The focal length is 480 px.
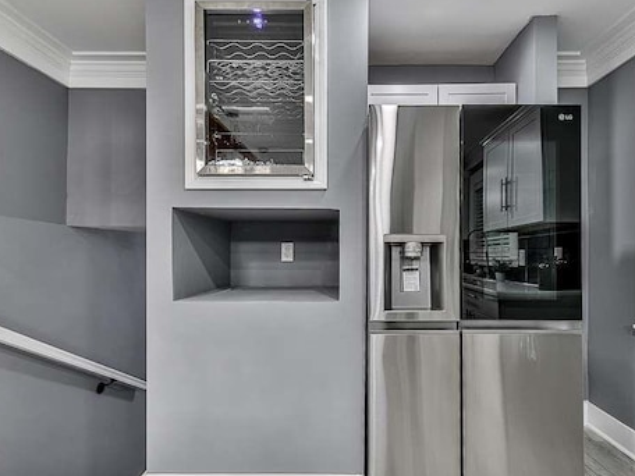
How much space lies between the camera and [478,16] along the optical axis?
2519 millimetres

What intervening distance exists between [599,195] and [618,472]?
160cm

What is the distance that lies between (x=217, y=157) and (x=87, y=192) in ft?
5.15

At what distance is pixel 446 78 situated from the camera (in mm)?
3201

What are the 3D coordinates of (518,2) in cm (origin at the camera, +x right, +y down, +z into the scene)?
(99, -116, 236)

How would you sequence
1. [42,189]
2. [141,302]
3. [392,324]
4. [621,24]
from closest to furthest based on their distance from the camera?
[392,324] → [621,24] → [42,189] → [141,302]

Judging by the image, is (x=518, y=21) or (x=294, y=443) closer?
(x=294, y=443)

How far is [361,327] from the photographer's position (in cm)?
215

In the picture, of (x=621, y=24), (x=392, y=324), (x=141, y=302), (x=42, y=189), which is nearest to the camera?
(x=392, y=324)

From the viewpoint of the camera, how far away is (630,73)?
8.77 feet

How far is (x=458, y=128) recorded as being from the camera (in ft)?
6.67

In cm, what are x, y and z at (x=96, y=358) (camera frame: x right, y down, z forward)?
(-149, 82, 335)

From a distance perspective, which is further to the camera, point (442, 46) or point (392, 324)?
point (442, 46)

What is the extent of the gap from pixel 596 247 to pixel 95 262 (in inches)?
131

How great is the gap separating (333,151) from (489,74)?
1.61m

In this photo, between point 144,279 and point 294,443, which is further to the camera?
point 144,279

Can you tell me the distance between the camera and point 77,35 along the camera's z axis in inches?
115

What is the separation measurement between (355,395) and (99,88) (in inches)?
104

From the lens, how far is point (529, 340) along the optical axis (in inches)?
78.8

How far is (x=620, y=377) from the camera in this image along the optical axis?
274cm

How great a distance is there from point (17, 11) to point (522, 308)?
2.90m

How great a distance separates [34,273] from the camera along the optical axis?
291 cm

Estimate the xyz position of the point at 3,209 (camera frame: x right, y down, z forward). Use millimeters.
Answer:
(-1687, -151, 2697)
